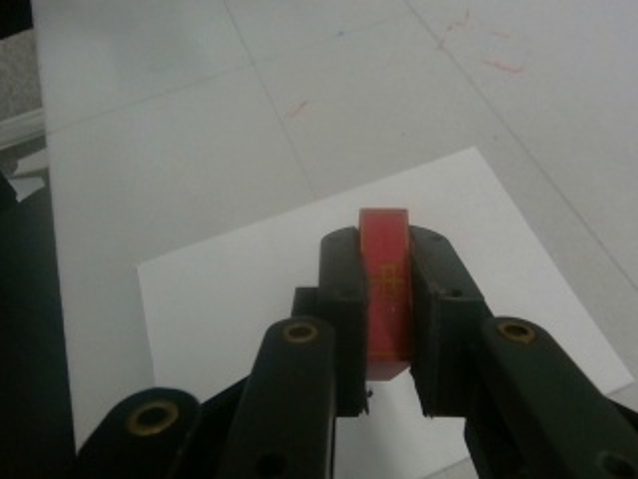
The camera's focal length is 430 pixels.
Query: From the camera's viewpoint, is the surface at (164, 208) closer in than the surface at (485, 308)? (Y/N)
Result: N
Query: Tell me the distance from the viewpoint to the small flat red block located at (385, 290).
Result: 9.2 cm
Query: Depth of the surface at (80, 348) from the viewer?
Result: 16.3 cm
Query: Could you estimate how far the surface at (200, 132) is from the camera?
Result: 20.6 cm
